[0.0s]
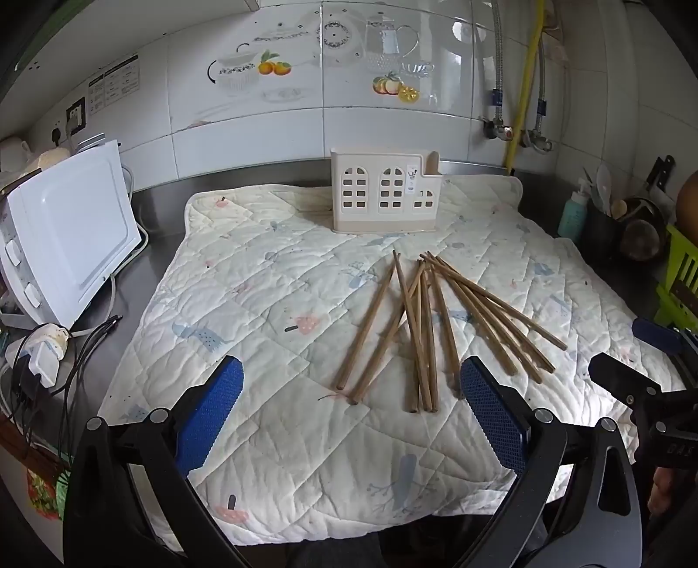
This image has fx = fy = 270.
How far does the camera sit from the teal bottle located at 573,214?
46.4 centimeters
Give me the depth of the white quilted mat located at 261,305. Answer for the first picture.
30.6 centimeters
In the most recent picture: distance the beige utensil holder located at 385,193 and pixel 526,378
34.3 centimeters
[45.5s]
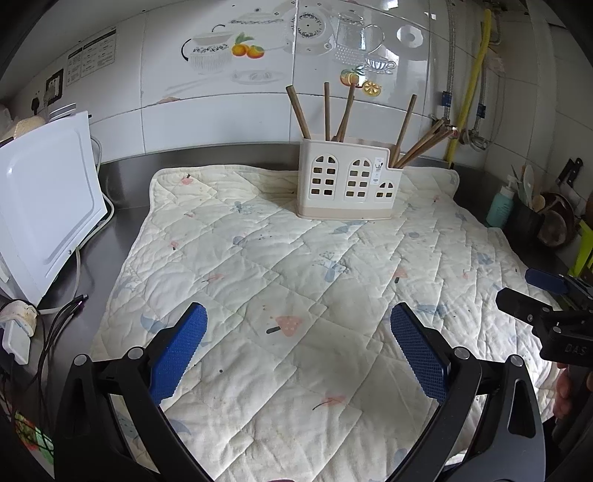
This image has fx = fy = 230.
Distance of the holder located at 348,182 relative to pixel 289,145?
15.9 centimeters
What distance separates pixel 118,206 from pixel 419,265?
65.4 centimeters
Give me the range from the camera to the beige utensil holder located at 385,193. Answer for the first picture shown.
42.8 centimeters
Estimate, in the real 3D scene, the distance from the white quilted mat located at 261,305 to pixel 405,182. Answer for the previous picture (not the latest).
29.6 centimeters
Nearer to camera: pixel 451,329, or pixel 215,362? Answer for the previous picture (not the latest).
pixel 215,362
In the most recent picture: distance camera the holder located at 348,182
37.6 centimeters
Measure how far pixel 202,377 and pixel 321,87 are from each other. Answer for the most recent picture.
51.3 centimeters
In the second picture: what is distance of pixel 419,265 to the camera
31.5 centimeters
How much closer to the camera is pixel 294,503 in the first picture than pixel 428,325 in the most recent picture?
8.8 centimeters
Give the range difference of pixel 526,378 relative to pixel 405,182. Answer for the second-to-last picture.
-20.3 centimeters
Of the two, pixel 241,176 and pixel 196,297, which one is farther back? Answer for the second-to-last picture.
pixel 241,176
